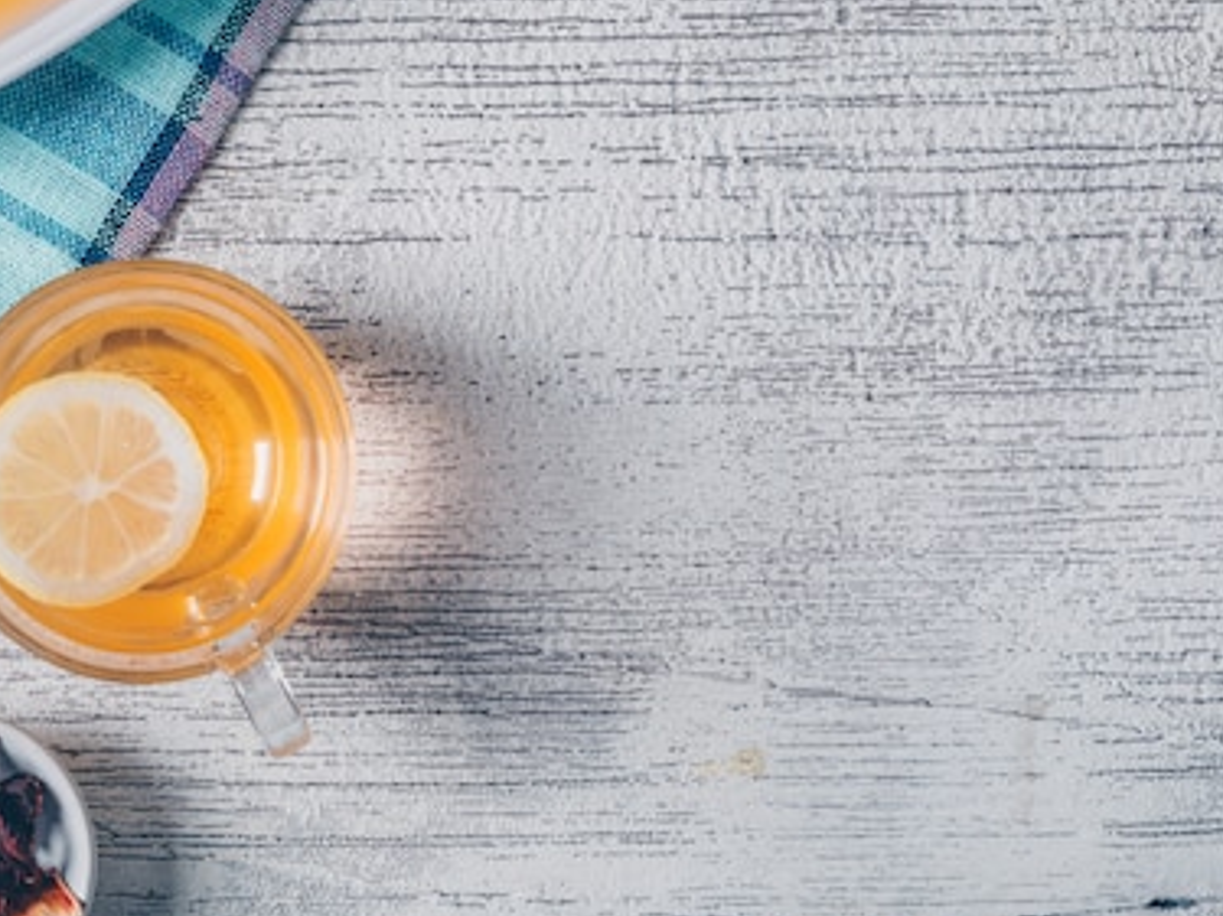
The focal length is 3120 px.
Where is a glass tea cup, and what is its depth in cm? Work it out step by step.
Location: (246, 474)
Opposite edges: (102, 265), (278, 754)
Apparent span = sqrt((278 - 102)^2 + (754 - 265)^2) = 520 px
Physical span ≈ 10.9 cm
Distance from the camera = focal length * physical span / apparent span = 3120 * 10.9 / 520 = 65.4 cm
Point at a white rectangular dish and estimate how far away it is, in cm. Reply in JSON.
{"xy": [44, 4], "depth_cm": 65.7}
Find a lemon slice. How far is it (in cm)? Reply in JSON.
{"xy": [83, 487], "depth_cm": 62.2}
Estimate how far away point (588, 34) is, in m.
0.673
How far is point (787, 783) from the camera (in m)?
0.684
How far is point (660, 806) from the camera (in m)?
0.684
